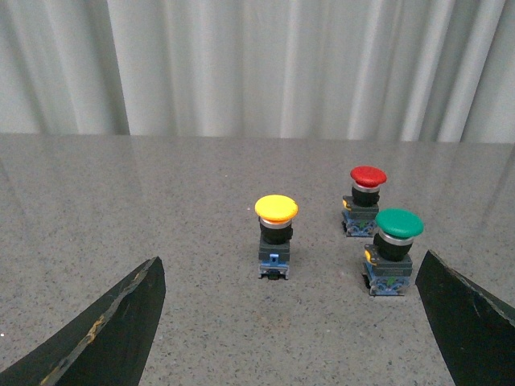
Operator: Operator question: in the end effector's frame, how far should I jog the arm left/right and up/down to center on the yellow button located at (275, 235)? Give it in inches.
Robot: 0.3 in right, then 4.2 in down
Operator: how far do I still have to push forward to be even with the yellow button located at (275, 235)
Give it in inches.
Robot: Roughly 6.1 in
